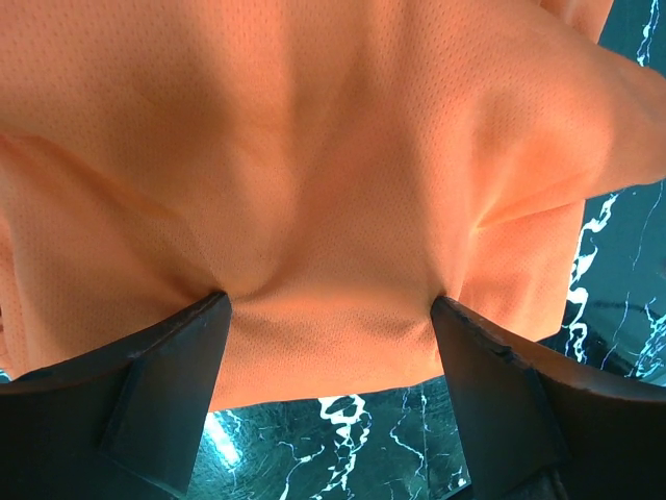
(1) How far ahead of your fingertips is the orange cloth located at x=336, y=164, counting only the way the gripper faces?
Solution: Roughly 1.6 cm
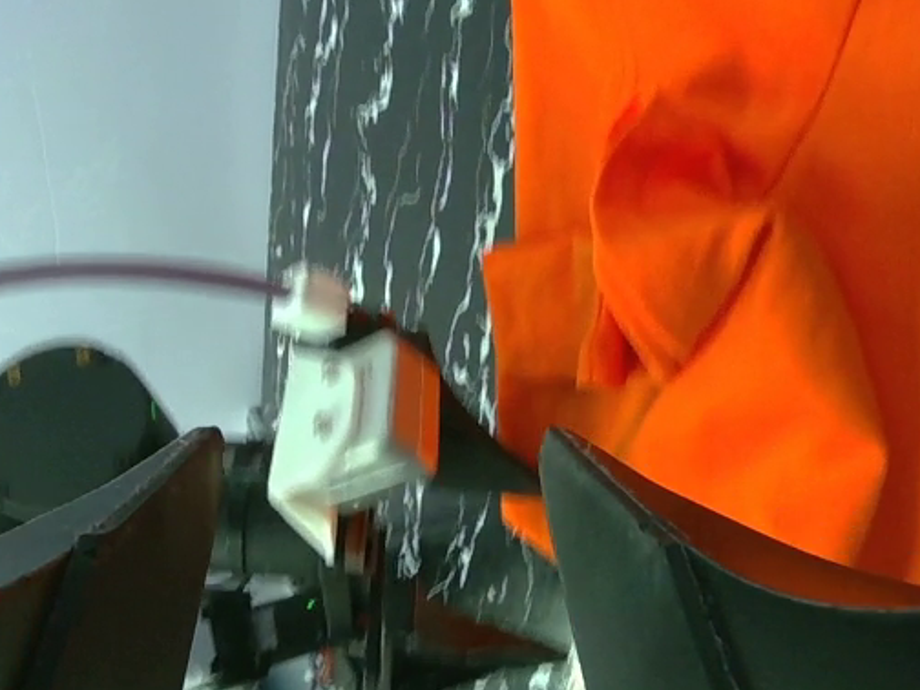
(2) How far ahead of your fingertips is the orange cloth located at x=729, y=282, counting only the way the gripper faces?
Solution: Roughly 8.2 cm
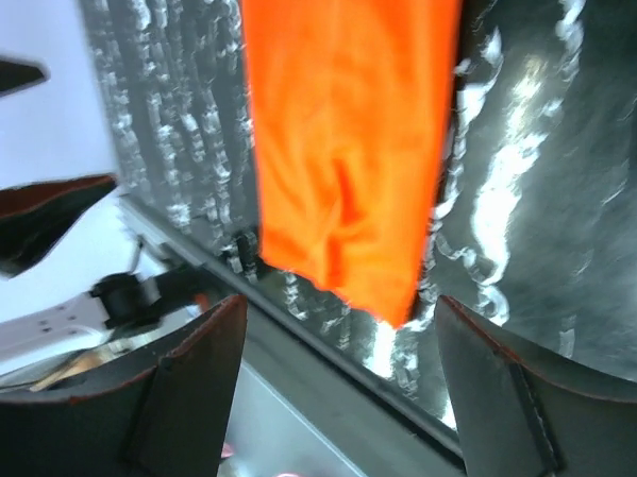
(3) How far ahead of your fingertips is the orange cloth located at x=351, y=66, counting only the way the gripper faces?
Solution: Roughly 19.1 cm
